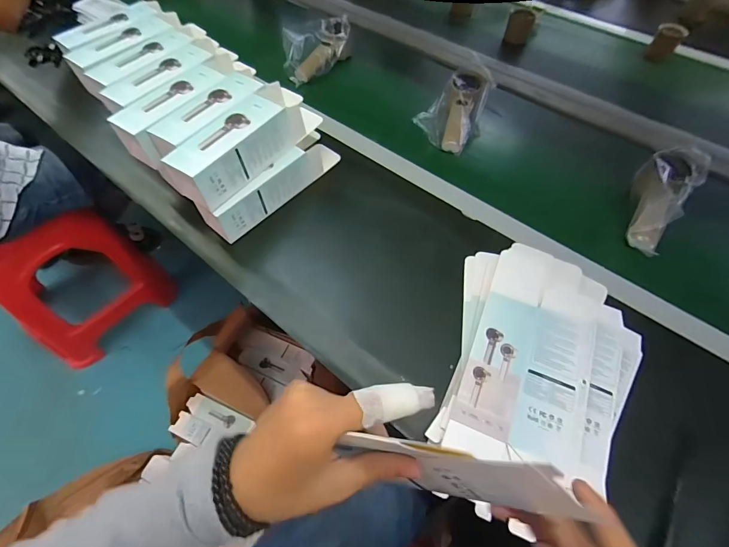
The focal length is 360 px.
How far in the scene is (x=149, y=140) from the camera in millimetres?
476

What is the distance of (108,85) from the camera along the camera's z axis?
522mm

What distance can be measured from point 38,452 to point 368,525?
1.80 metres

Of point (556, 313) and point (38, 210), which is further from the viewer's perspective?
point (38, 210)

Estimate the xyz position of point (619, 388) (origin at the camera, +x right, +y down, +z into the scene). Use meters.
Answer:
(0.275, 0.125, 0.394)

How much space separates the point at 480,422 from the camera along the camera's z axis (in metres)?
0.37

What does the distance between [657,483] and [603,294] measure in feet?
0.68

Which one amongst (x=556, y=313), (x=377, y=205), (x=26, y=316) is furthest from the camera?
(x=26, y=316)

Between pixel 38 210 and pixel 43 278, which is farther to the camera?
pixel 43 278

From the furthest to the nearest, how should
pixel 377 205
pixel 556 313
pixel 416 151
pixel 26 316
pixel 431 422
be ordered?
1. pixel 26 316
2. pixel 416 151
3. pixel 377 205
4. pixel 556 313
5. pixel 431 422

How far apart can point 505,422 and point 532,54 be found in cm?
109.9

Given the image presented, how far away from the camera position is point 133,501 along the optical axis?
0.23 m

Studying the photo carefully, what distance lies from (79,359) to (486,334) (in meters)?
1.27

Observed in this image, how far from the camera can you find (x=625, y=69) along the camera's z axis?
0.94m

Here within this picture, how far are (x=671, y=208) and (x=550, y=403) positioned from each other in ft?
1.18

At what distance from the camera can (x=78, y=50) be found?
566 mm

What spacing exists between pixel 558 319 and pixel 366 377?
0.24 m

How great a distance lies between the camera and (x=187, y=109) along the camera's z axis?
0.49 m

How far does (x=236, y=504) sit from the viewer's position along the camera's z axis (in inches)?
8.39

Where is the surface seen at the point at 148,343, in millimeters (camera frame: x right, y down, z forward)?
(-750, 242, 1266)

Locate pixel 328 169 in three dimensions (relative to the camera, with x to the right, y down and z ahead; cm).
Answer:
(-5.8, -17.0, 59.7)

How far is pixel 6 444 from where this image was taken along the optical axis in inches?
57.62

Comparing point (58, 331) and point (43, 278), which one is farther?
point (43, 278)
